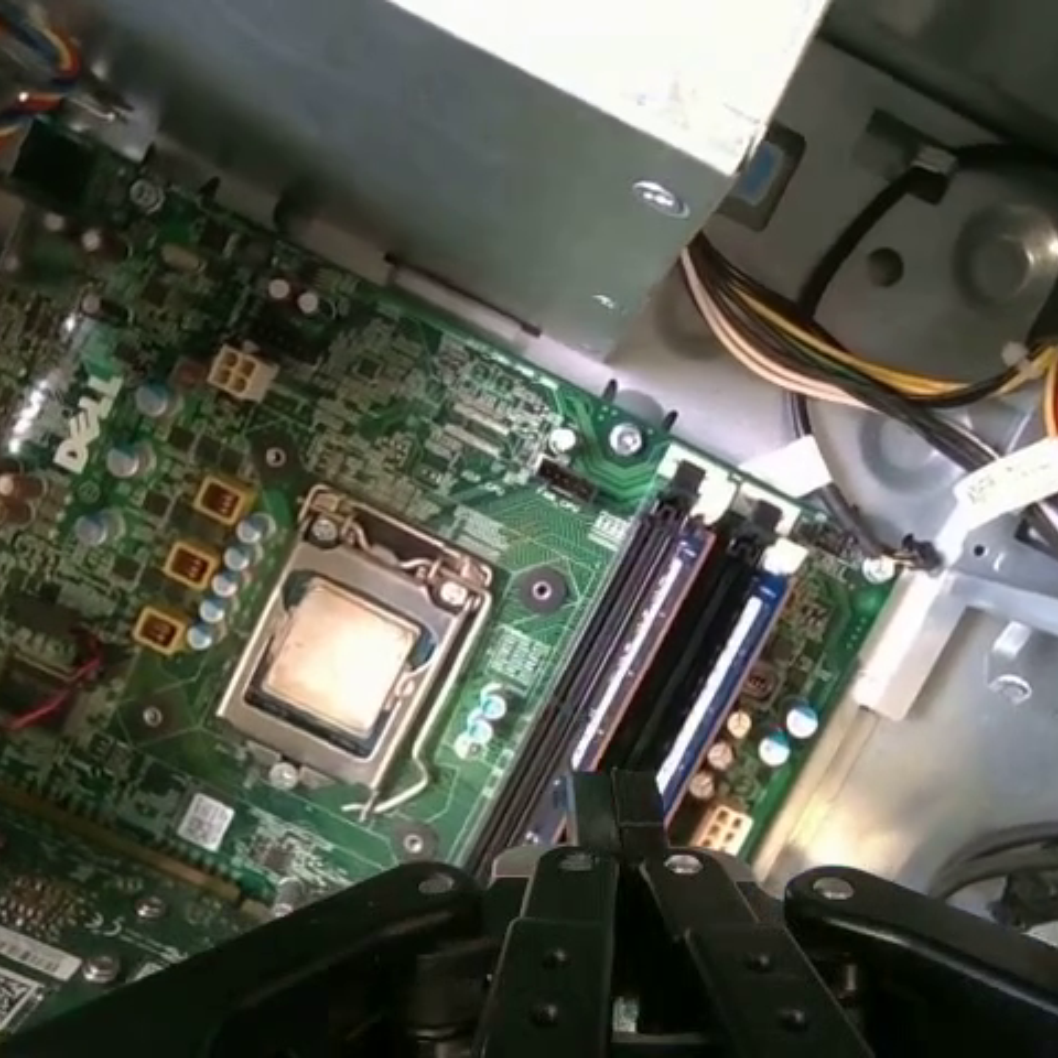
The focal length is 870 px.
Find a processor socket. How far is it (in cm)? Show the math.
Position in the image: (360, 644)
Edge pixels: (304, 765), (410, 527)
Size in the image = sqrt((410 - 304)^2 + (765 - 527)^2) = 261 px
Physical size: about 6.7 cm
Depth = focal length * physical size / size in the image = 870 * 6.7 / 261 = 22.3 cm
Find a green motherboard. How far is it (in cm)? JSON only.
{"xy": [170, 395], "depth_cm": 21.5}
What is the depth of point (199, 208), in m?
0.212
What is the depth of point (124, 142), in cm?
21.2
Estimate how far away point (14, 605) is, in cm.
21.8
